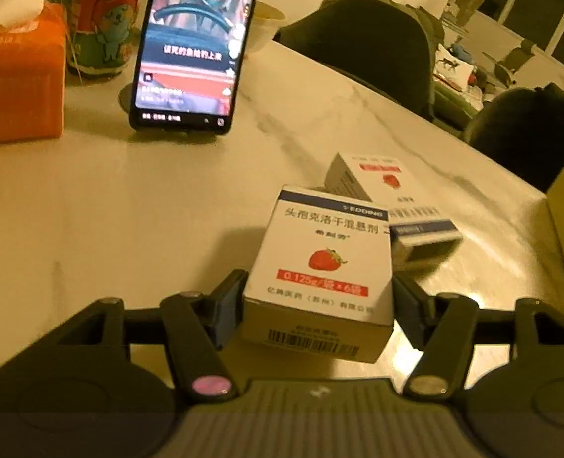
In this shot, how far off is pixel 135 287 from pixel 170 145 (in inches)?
4.47

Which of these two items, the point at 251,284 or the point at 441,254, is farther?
the point at 441,254

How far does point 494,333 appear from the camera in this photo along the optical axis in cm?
8.3

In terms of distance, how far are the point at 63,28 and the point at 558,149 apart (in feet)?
3.104

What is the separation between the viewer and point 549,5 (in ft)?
9.244

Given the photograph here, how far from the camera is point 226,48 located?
0.730ft

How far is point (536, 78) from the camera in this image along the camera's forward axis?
3336 mm

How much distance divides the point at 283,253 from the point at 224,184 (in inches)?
3.83

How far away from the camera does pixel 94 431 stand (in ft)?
0.162

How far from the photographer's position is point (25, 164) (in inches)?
6.89

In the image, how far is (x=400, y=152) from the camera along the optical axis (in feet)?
1.103

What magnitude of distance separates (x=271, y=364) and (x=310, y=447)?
10.1cm

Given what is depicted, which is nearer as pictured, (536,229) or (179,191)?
(179,191)

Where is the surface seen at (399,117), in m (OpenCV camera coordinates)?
(0.139, -0.132, 0.407)

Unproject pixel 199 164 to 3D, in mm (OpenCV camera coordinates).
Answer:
(-53, -40, 229)

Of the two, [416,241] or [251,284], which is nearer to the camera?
[251,284]

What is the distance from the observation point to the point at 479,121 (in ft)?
2.395
